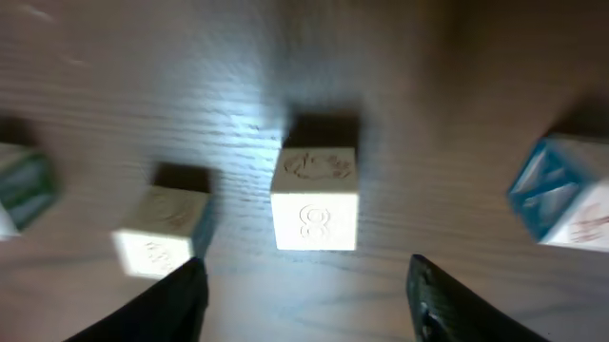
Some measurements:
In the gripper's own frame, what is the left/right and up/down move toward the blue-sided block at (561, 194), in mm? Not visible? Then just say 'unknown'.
I'd say 89 mm right and 20 mm up.

